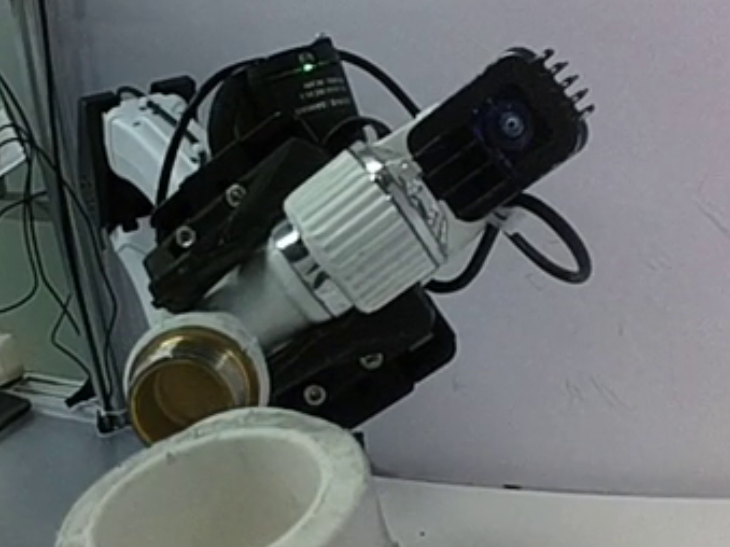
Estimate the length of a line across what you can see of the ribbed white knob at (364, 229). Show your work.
True size ≈ 2.1 cm
Endpoints: (320, 262), (394, 207)
Apparent size = sqrt((394 - 320)^2 + (262 - 207)^2) = 92 px
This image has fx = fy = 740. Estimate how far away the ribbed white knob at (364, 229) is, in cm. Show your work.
Distance = focal length * true size / apparent size = 740 * 2.1 / 92 = 16.9 cm
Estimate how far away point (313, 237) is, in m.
0.170
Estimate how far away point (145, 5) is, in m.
0.703
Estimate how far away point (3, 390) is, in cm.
99.3
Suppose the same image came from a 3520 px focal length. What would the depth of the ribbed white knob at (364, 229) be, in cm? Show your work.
Distance = focal length * true size / apparent size = 3520 * 2.1 / 92 = 80.3 cm
